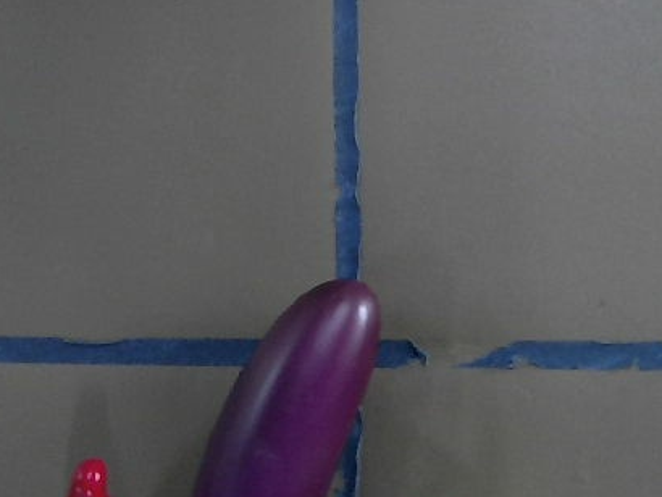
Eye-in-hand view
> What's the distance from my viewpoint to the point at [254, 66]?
30.2cm
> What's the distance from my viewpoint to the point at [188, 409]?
28.6cm
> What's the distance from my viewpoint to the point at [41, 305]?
29.8cm
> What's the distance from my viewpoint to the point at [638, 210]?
27.6cm
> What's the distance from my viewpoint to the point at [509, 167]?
28.4cm
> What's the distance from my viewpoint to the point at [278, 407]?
24.5cm
